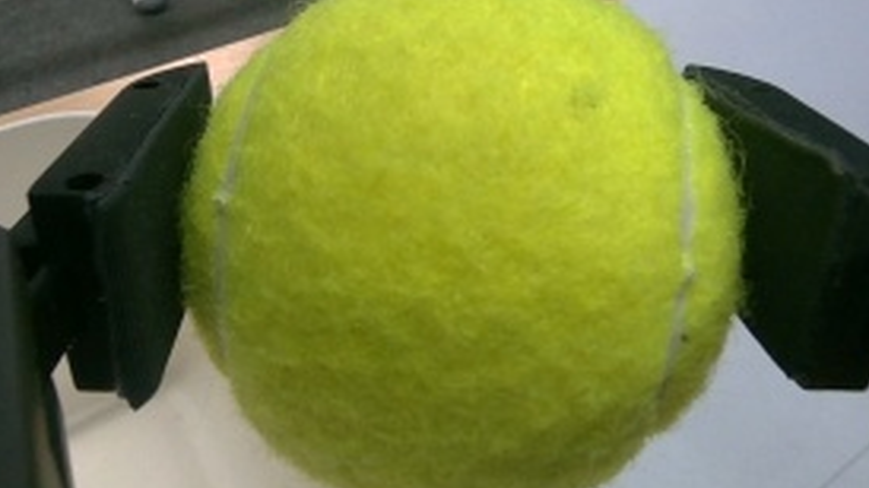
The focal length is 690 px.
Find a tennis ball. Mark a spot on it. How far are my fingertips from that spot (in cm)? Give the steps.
Where the fingertips would meet: pixel (429, 141), depth ≈ 10.8 cm
Tennis ball: pixel (461, 226), depth ≈ 7.1 cm
Forward = object depth − fingertip depth = 7.1 − 10.8 = -3.7 cm
Right of the fingertips ≈ 0.2 cm
Down from the fingertips ≈ 1.0 cm
Straight-line distance = √(forward² + right² + down²) = √((-3.7)² + 0.2² + 1.0²) = 3.8 cm
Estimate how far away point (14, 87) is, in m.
1.358
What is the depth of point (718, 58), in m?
0.473
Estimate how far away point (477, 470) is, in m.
0.076
